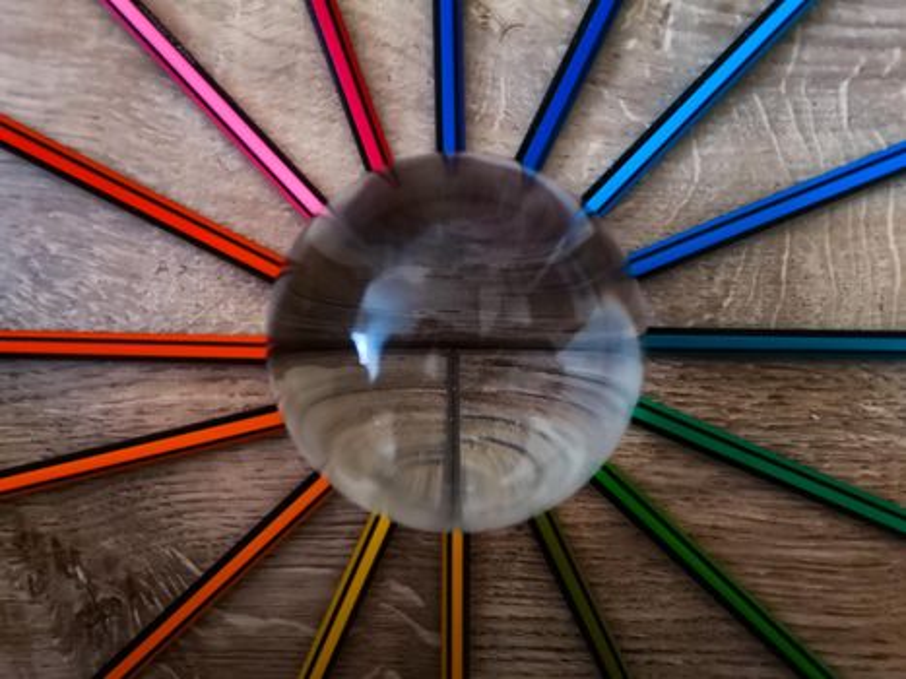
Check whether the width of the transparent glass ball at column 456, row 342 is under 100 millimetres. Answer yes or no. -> yes
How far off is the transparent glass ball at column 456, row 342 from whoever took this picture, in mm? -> 296
